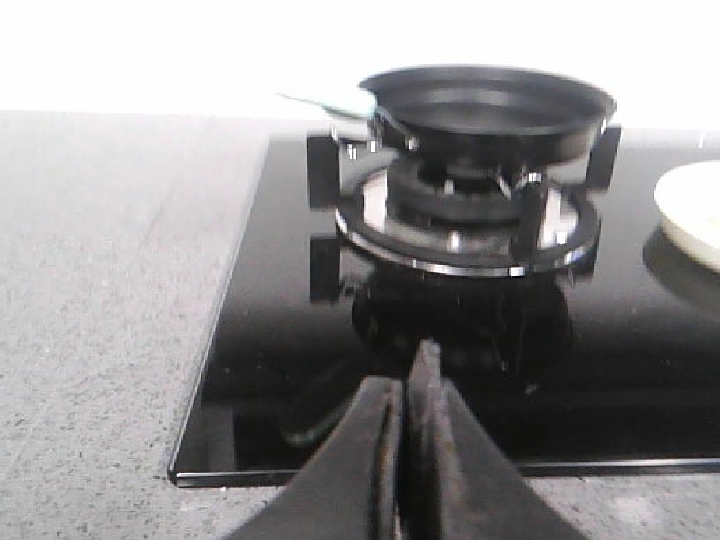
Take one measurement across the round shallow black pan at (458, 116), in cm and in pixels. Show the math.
Physical size ≈ 13.2 cm
Edge pixels: (373, 117), (607, 117)
Size in pixels = 607 - 373 = 234 px
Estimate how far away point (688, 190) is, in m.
0.506
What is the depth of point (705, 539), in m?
0.243
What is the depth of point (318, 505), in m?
0.079
